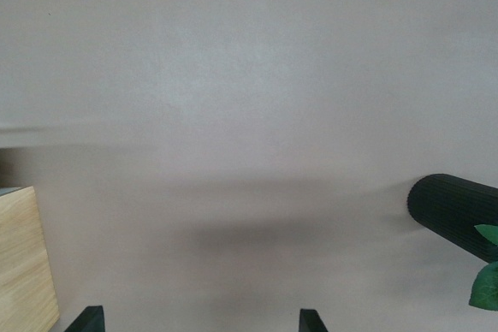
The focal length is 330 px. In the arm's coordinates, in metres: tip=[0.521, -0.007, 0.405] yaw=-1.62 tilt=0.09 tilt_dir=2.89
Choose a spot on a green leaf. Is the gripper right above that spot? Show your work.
Green leaf: at (483, 298)
Going straight down, the gripper lands at: (221, 182)
Gap right in the image ≈ 0.269 m
Gap up in the image ≈ -0.081 m
Image right, in the arm's axes = (cos(yaw), sin(yaw)) = (cos(-1.62), sin(-1.62)) = (-0.049, -0.999)
Image up, in the arm's axes = (-sin(yaw), cos(yaw)) = (0.999, -0.049)
Move = gap right × image right + gap up × image up = 0.269 × (-0.049, -0.999) + (-0.081) × (0.999, -0.049) = (-0.094, -0.265) m
Goal = tip + move = (0.521, -0.007) + (-0.094, -0.265) = (0.427, -0.272) m
Distance to move = √((-0.094)² + (-0.265)²) = 0.281 m
Lined up (within 0.02 m)? 0.281 ≥ 0.02, so no
